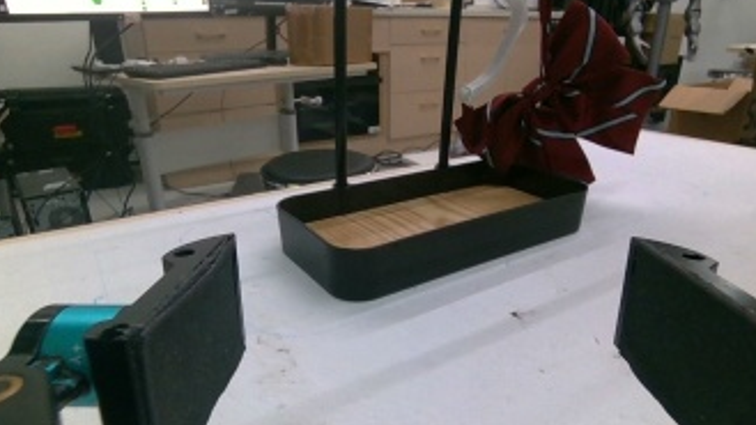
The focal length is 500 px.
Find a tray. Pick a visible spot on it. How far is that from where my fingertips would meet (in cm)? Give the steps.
Where the fingertips would meet: pixel (424, 274), depth ≈ 11.4 cm
Tray: pixel (430, 207), depth ≈ 36.6 cm
Forward = object depth − fingertip depth = 36.6 − 11.4 = 25.2 cm
Right of the fingertips ≈ 2.6 cm
Down from the fingertips ≈ -3.2 cm
Straight-line distance = √(forward² + right² + down²) = √(25.2² + 2.6² + (-3.2)²) = 25.5 cm
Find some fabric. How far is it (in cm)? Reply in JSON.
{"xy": [589, 97], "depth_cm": 37.7}
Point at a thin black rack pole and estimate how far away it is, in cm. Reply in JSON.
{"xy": [446, 120], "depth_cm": 37.4}
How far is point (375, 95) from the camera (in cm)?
288.4
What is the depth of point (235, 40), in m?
2.36
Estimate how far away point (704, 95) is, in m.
2.01
